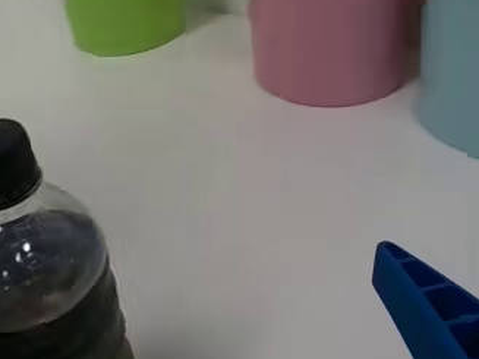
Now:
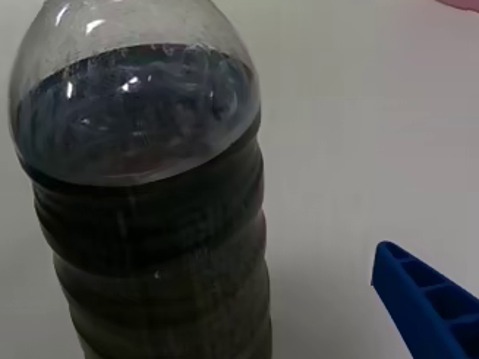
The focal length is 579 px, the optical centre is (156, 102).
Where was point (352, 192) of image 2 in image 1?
[203, 274]
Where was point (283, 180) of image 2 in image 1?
[153, 270]
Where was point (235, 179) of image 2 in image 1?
[94, 310]
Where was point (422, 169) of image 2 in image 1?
[254, 249]
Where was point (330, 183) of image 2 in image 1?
[187, 268]
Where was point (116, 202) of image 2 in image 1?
[19, 339]
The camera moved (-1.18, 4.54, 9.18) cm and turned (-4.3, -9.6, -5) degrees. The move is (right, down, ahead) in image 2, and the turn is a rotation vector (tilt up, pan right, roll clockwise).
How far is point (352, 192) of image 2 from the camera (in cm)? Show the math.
Same point in image 1: (203, 274)
Lens distortion: small
Without the rotation = (203, 274) rotated by (4.3, 9.6, 5) degrees = (287, 239)
Shift in x = 287 - 352 = -65 px
Pixels from centre = 287 - 156 = 131 px
Depth = (focal length · move right - pixels from centre · move ahead) / shift = (579 · (-1.18) - 131 · 9.18) / (-65) = (-683.22 - 1202.58) / (-65) = -1885.8 / (-65) = 29.0 cm
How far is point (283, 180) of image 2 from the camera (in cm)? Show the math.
Same point in image 1: (153, 270)
Lens distortion: small
Without the rotation = (153, 270) rotated by (4.3, 9.6, 5) degrees = (237, 229)
Shift in y = 229 - 180 = 49 px
Pixels from centre = 229 - 102 = 127 px
Depth = (focal length · move down - pixels from centre · move ahead) / shift = (579 · 4.54 - 127 · 9.18) / 49 = (2628.66 - 1165.86) / 49 = 1462.8 / 49 = 29.9 cm
